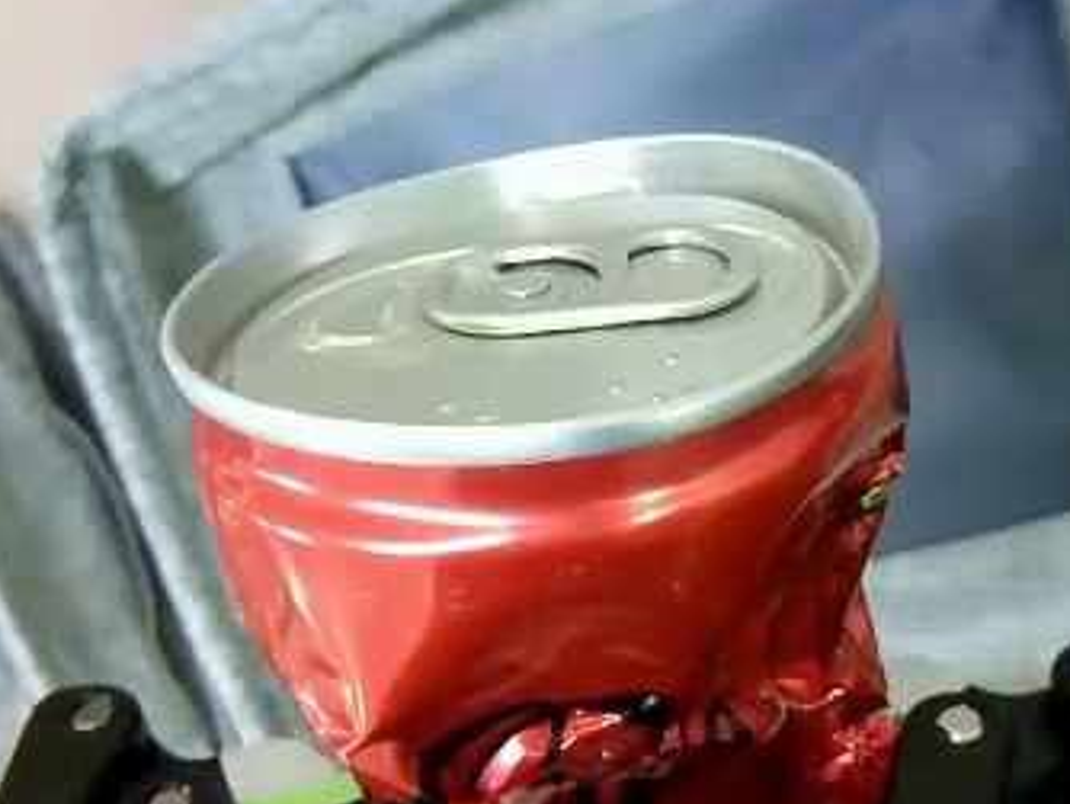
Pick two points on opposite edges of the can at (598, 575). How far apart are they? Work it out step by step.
Actual span ≈ 6.4 cm
Endpoints: (257, 637), (878, 526)
Apparent span = √((878 - 257)² + (637 - 526)²) = 631 px
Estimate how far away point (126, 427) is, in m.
0.28
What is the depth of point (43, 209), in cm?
27.3
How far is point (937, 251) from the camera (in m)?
0.28
